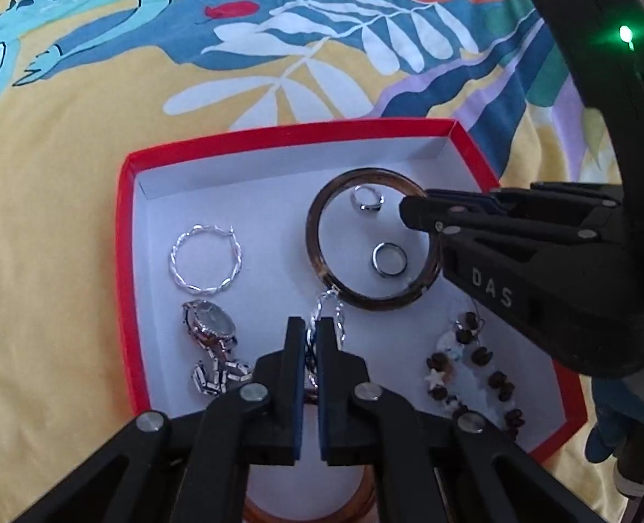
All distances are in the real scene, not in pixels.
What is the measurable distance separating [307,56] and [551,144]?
0.24 m

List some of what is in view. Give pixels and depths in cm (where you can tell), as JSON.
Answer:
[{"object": "red box", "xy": [128, 253], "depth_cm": 13.5}, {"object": "rings", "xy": [389, 257]}, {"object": "silver hoop earring", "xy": [335, 308]}]

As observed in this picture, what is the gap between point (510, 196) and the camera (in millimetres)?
147

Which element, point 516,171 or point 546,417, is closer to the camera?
point 546,417

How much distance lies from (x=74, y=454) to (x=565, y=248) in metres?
0.22

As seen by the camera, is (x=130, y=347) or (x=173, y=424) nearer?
(x=173, y=424)

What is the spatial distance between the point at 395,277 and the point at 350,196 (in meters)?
0.06

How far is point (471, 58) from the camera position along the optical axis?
0.30 metres

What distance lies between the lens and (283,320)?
16.3 centimetres

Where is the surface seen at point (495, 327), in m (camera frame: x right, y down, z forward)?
(0.101, 0.039, 0.174)

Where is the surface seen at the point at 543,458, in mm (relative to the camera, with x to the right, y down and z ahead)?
(120, 109, 129)

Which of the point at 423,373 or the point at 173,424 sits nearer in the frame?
the point at 173,424

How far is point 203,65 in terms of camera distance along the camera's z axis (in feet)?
0.74

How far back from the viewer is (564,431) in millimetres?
134

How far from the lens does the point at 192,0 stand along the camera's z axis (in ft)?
0.94

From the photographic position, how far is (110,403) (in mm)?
125

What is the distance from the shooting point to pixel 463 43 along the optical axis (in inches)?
12.29

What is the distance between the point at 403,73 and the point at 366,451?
0.30 metres
